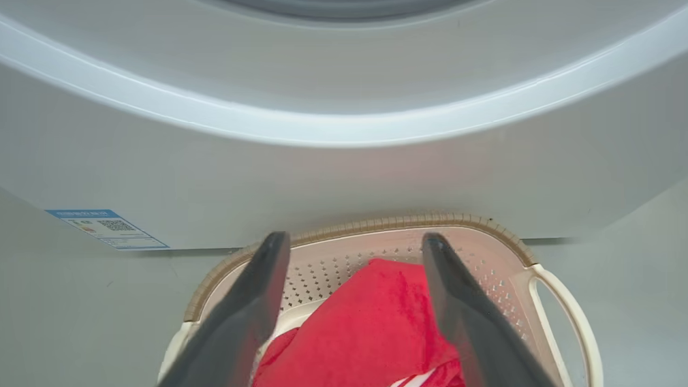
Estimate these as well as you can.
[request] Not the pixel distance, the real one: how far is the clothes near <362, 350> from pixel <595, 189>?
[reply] ~9.3 inches
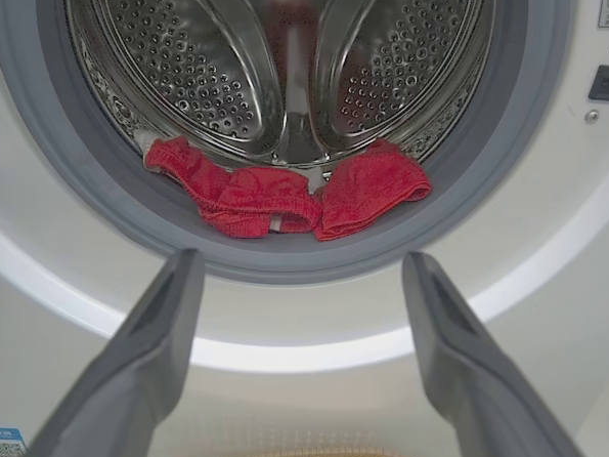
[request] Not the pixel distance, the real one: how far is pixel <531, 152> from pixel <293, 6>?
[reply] ~15.7 inches
